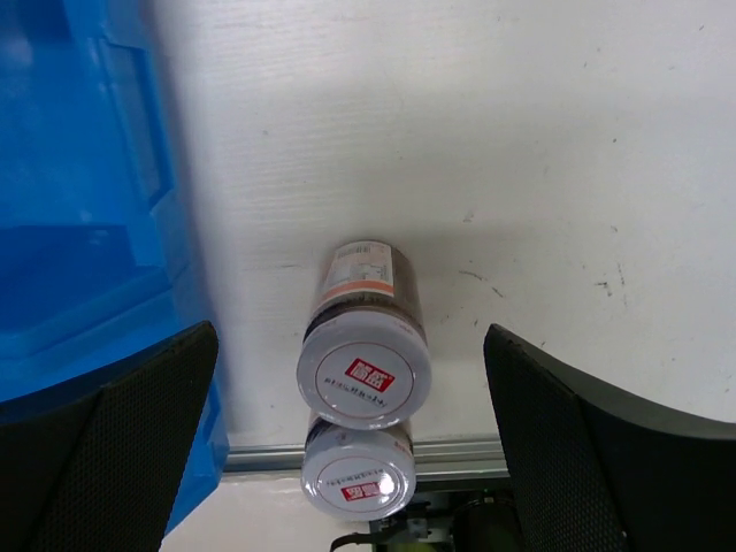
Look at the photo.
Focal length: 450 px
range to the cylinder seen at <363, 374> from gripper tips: 58 mm
